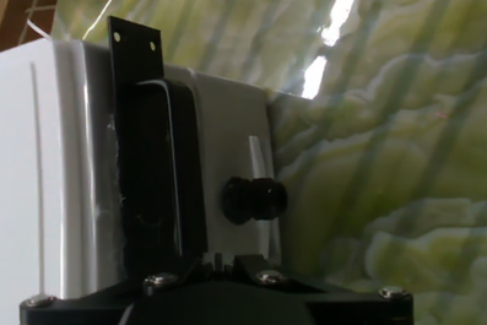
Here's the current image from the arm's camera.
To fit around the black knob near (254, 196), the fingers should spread 23 mm.
